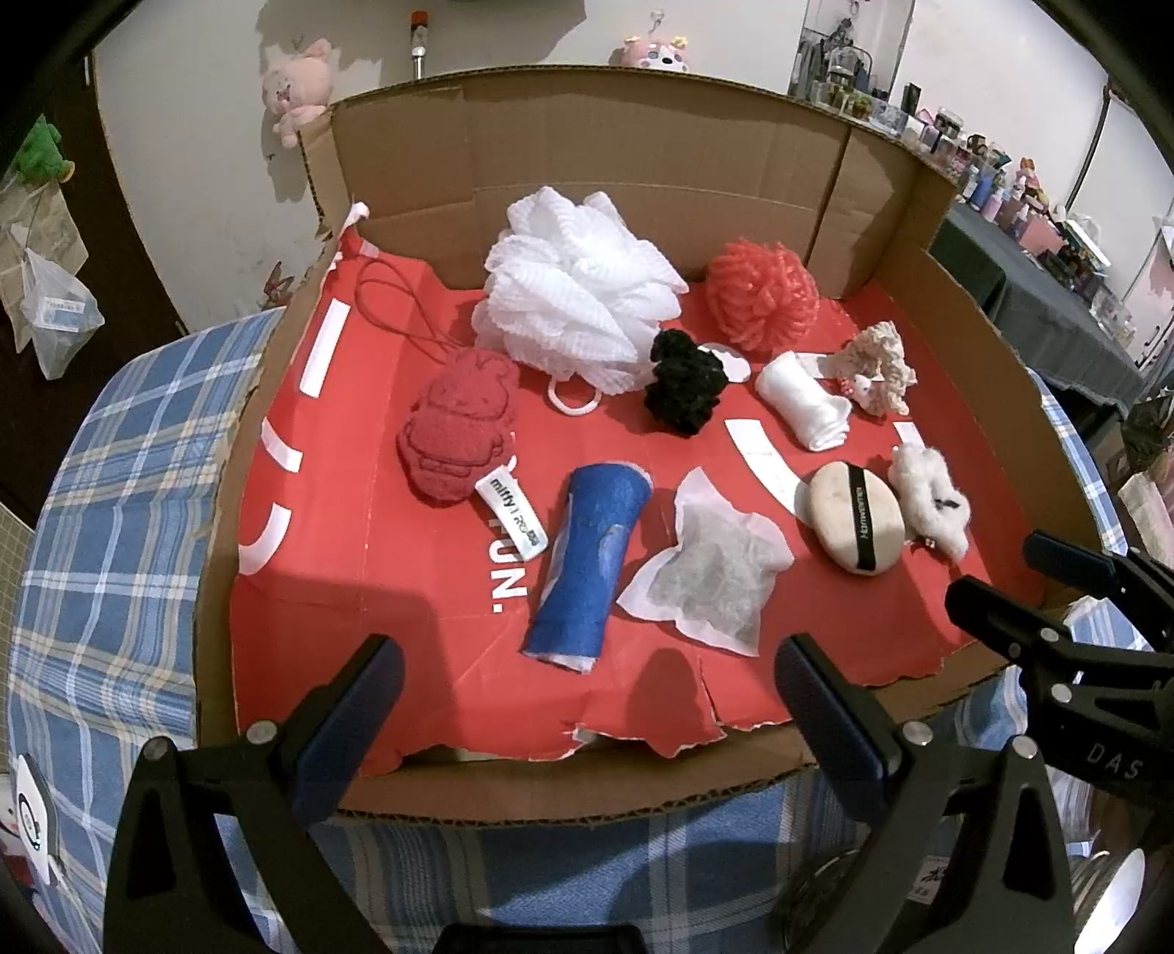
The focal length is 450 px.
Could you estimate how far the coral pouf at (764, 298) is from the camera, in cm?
Approximately 19.1 cm.
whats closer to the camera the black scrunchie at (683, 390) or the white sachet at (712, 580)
It looks like the white sachet is nearer.
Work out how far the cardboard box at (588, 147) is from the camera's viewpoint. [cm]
Its depth is about 17.6 cm.
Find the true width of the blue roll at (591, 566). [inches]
Roughly 0.9 in.
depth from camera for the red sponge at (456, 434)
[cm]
About 15.9 cm from the camera.
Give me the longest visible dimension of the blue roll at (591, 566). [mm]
Roughly 76 mm.
